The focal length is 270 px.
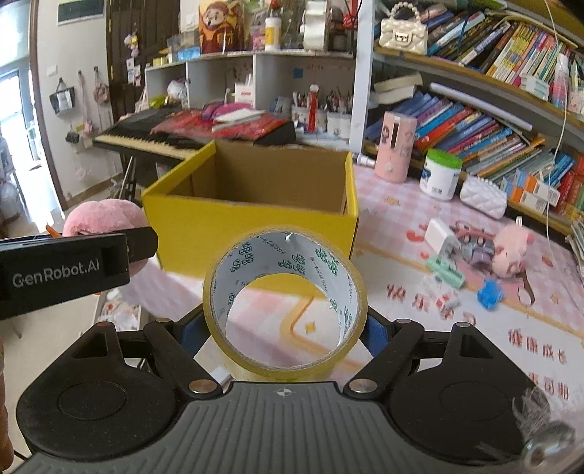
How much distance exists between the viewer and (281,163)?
0.469 m

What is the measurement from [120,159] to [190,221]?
267.1 centimetres

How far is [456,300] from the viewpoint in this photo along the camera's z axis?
306mm

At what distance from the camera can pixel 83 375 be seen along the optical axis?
0.164 feet

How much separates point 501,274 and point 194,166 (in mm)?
533

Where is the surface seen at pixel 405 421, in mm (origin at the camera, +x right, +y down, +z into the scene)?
(25, 36, 42)

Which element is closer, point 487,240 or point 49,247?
point 49,247

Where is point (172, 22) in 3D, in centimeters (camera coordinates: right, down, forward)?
(-68.6, -138.0, 118.5)

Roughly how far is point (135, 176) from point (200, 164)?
1.130m

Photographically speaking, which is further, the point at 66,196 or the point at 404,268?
the point at 66,196

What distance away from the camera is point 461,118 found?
0.577 meters

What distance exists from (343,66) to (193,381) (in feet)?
3.677

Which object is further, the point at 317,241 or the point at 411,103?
the point at 411,103

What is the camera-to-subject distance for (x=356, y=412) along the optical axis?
4.7cm

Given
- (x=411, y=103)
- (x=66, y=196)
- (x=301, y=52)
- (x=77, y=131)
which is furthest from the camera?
(x=66, y=196)

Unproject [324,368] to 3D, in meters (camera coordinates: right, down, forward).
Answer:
(0.017, 0.050, 0.098)

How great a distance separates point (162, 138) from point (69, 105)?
1.817 metres

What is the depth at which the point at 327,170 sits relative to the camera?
46.5 cm

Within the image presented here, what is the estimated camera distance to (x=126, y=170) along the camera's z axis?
237.7 centimetres

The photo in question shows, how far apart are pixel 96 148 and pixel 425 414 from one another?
112.09 inches

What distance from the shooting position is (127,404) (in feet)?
0.146

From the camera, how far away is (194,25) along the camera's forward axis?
3.648 feet

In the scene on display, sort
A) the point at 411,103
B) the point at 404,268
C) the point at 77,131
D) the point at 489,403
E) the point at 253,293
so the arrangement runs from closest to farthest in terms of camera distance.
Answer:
the point at 489,403 → the point at 253,293 → the point at 404,268 → the point at 411,103 → the point at 77,131
